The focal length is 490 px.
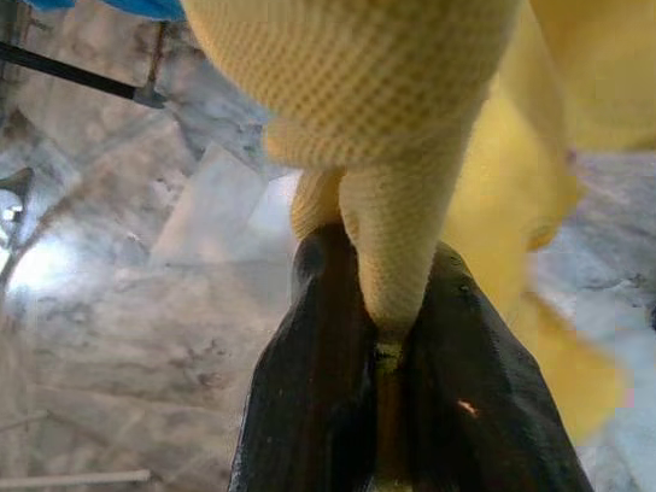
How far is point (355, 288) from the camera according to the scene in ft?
0.22

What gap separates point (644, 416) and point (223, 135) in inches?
35.67

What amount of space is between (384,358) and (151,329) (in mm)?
1118

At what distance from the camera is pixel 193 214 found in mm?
1076

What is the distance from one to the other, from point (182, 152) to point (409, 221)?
1130 millimetres

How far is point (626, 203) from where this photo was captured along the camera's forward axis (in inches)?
26.47

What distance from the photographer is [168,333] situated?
3.518 ft

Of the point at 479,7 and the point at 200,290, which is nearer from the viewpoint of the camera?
the point at 479,7

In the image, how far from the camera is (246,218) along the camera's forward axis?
39.39 inches

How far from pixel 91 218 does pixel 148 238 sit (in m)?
0.23

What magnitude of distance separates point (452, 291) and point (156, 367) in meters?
1.12

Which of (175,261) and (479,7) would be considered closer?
(479,7)

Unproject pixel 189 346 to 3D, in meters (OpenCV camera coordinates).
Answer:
(-0.289, 0.211, 1.037)

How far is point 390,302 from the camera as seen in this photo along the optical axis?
0.06 meters

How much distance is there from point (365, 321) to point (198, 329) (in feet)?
3.34

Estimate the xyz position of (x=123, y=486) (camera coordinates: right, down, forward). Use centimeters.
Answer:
(-44.7, 52.7, 109.1)

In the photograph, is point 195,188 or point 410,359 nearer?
point 410,359

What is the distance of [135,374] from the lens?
1.11m

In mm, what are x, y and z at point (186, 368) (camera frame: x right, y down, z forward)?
(-296, 256, 1036)

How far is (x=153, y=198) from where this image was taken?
114.5cm

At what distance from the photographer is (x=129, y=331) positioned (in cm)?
113.3
